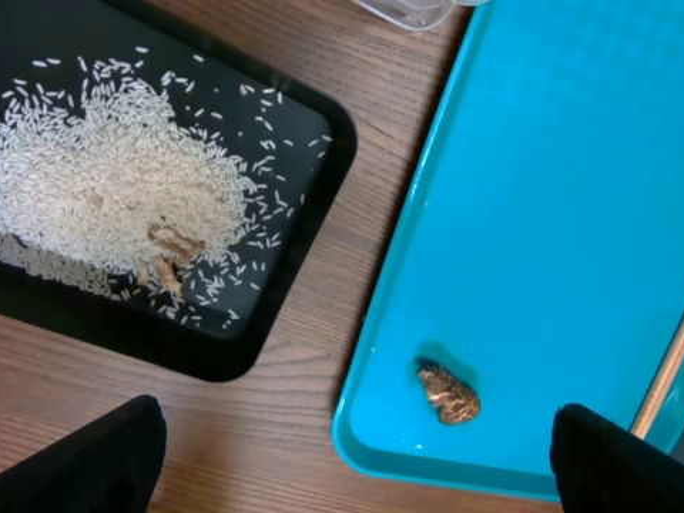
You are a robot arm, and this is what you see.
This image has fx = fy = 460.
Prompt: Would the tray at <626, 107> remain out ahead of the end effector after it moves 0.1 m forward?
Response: Yes.

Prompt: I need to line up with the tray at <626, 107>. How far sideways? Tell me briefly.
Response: Roughly 0.180 m right.

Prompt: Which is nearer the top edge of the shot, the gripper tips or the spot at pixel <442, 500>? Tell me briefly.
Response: The gripper tips are closer to the top edge than the spot at pixel <442, 500>.

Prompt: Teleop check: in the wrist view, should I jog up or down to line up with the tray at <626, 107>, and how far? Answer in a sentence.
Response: Shift 0.026 m up to line up.

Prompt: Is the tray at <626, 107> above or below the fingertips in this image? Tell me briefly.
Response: In the image, the tray at <626, 107> is above the fingertips.

